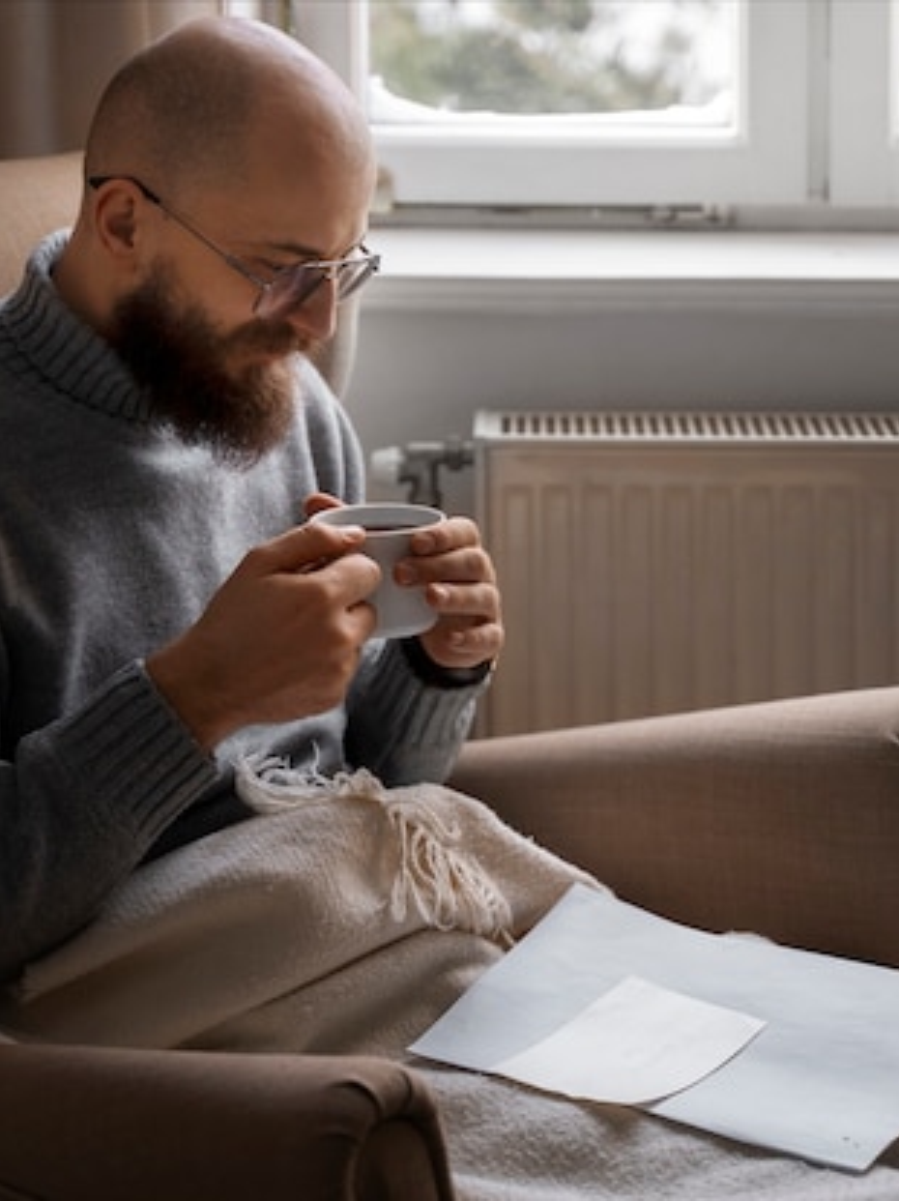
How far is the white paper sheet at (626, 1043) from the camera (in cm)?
165.7
